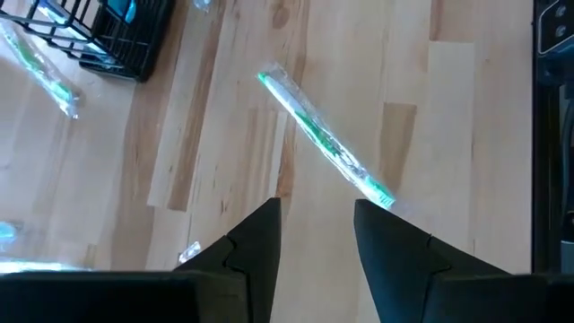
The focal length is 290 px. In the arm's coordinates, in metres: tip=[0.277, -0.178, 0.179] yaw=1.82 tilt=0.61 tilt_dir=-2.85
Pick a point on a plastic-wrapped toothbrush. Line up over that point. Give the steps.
Plastic-wrapped toothbrush: pixel (275, 80)
Going straight down, the gripper lands at: (306, 231)
Gap right in the image ≈ -0.029 m
Gap up in the image ≈ 0.151 m
Image right, in the arm's axes = (cos(yaw), sin(yaw)) = (cos(1.82), sin(1.82)) = (-0.247, 0.969)
Image up, in the arm's axes = (-sin(yaw), cos(yaw)) = (-0.969, -0.247)
Move = gap right × image right + gap up × image up = -0.029 × (-0.247, 0.969) + 0.151 × (-0.969, -0.247) = (-0.139, -0.065) m
Goal = tip + move = (0.277, -0.178) + (-0.139, -0.065) = (0.138, -0.243) m
Length of the move = √((-0.139)² + (-0.065)²) = 0.153 m
Already lined up (within 0.02 m)? 0.153 ≥ 0.02, so no
